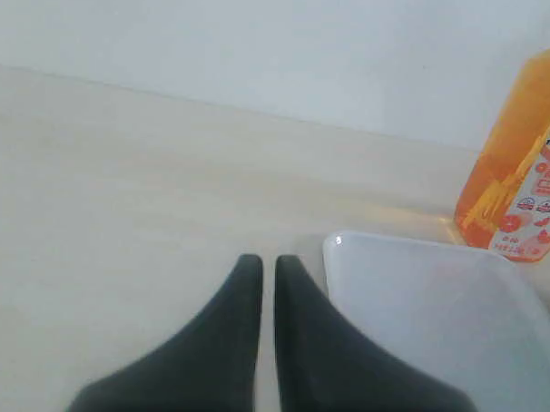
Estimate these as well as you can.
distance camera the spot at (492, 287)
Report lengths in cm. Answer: 41.5 cm
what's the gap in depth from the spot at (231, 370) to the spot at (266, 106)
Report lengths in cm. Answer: 61.1 cm
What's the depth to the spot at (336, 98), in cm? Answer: 65.9 cm
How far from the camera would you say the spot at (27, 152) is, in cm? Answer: 48.8 cm
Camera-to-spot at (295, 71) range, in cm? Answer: 63.8 cm
